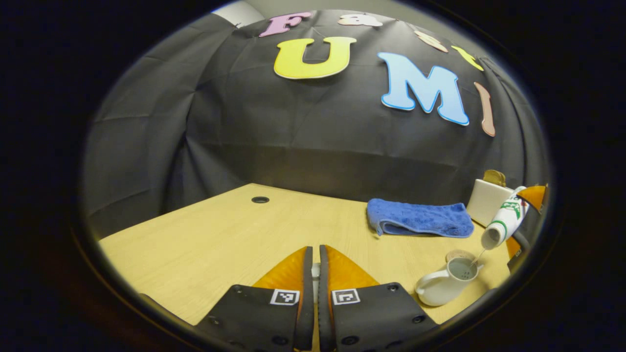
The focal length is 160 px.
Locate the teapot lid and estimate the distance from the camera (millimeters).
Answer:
(315,270), 96 millimeters

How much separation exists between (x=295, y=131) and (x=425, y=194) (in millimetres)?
567

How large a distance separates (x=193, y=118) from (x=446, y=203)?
1198 millimetres

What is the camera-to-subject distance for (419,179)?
0.495 m

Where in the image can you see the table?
[220,234]

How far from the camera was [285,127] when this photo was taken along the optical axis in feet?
1.804

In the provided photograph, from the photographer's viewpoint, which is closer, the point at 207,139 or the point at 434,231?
the point at 434,231

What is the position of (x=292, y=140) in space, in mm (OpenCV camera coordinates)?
(-91, -167, 562)

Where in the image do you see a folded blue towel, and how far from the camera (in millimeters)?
[421, 220], 346 millimeters

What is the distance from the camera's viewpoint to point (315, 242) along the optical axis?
0.988 ft

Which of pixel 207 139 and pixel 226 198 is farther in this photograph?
pixel 207 139

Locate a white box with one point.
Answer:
(486, 201)

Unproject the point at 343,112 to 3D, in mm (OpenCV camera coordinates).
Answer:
(94, -270, 503)

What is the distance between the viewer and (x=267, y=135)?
1.862 feet

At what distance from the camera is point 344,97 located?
1.595ft

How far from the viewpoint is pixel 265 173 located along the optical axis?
632 millimetres

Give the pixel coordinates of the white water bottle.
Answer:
[503,220]

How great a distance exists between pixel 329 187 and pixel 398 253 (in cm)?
38.3

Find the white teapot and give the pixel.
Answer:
(442, 286)

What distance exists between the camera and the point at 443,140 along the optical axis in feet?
1.406

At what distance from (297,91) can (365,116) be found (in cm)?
27.3

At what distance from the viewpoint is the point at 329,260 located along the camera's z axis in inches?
4.27

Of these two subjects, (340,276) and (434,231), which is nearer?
(340,276)
